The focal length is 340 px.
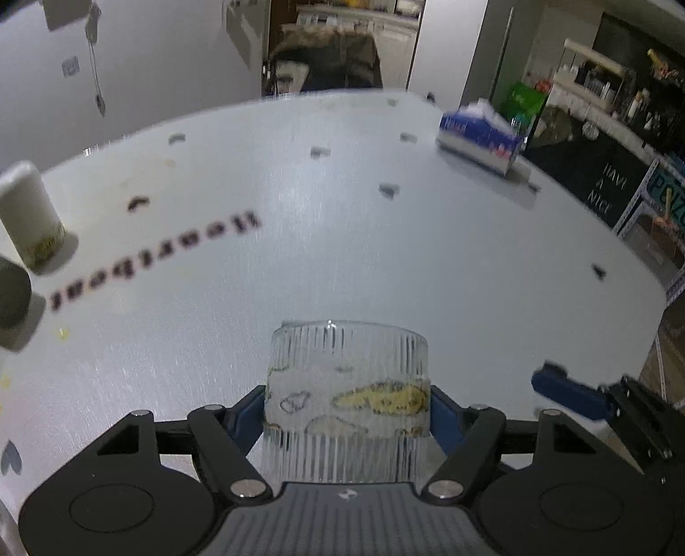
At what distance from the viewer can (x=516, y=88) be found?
1583mm

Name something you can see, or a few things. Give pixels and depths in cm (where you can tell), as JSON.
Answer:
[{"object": "white table", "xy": [393, 255], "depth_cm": 30.0}, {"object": "clear ribbed glass cup", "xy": [348, 390]}]

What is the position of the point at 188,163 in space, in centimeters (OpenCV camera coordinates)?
(-19.9, -15.3, 38.5)

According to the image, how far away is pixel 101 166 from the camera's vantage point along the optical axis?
381mm

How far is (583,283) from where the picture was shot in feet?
1.04

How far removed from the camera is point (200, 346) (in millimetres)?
218

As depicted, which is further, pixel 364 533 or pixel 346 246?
pixel 346 246

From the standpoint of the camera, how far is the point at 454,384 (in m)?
0.22

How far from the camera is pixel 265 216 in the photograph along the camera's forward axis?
1.050ft

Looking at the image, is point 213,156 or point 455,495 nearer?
point 455,495

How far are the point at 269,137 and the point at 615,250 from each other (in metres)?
0.54

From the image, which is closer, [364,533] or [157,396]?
[364,533]

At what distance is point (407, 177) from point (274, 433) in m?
0.36

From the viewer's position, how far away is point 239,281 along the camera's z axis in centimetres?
26.2

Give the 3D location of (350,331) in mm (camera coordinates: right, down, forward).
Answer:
(3, 20, 123)

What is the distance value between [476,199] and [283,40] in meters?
1.04

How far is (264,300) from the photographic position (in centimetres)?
25.1

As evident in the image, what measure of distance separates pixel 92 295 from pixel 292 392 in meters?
0.24
